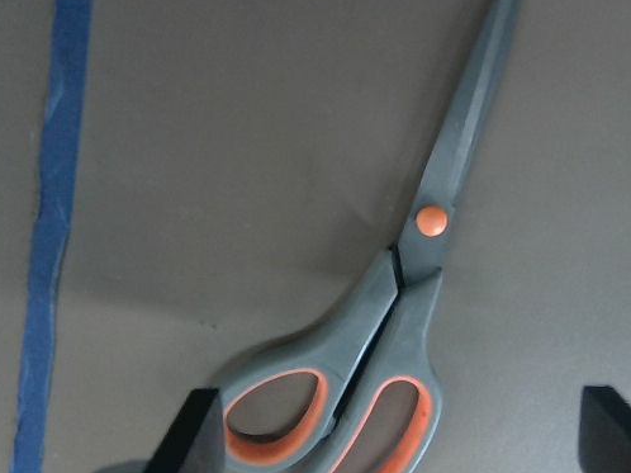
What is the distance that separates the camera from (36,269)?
192 mm

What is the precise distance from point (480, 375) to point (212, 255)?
10.7 centimetres

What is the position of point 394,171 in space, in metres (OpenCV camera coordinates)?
(0.026, -0.021, 0.191)

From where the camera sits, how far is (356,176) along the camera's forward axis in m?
0.191

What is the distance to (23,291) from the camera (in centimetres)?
19.3

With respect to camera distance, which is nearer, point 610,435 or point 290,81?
point 610,435

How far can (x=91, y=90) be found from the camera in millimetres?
178

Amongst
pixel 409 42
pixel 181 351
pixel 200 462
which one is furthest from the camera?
pixel 181 351

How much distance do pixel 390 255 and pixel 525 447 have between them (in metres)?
0.098

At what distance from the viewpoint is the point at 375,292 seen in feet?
0.643

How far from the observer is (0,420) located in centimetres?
20.3

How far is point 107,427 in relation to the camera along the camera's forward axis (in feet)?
0.678

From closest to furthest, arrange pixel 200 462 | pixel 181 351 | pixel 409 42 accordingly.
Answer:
pixel 200 462, pixel 409 42, pixel 181 351

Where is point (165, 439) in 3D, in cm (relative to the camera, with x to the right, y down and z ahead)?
(-2.8, 3.9, 11.4)

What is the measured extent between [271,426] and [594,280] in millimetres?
128

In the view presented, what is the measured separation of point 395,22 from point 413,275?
0.268 feet

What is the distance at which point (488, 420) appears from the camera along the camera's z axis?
0.219 metres

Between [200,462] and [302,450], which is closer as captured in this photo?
[200,462]

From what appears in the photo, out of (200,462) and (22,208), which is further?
(22,208)

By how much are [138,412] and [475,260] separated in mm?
128

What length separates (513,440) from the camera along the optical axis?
22.2cm

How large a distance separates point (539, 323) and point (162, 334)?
0.436 ft

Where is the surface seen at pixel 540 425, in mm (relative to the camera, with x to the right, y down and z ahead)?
(86, 73, 221)
